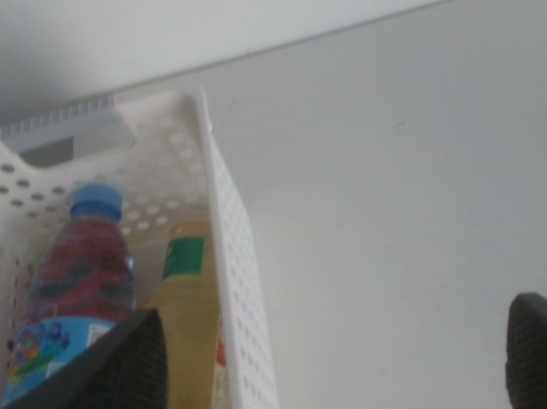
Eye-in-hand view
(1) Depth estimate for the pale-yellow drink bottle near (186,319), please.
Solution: About 13.2 inches from the camera.
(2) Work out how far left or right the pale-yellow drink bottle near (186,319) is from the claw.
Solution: Roughly 3.4 inches to the left.
